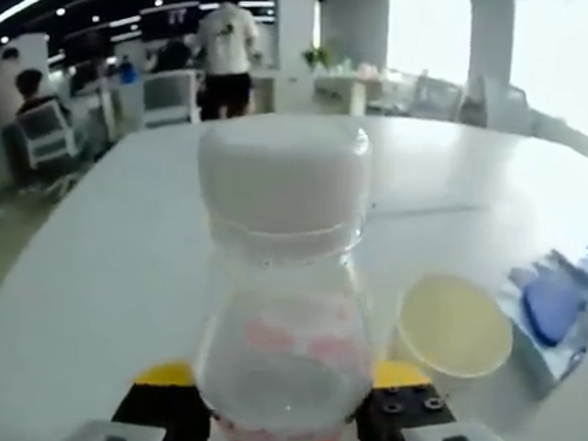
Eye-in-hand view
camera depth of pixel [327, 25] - 516.2cm
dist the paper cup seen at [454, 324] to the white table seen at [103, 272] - 32.1cm
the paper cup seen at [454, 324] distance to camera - 14.4cm
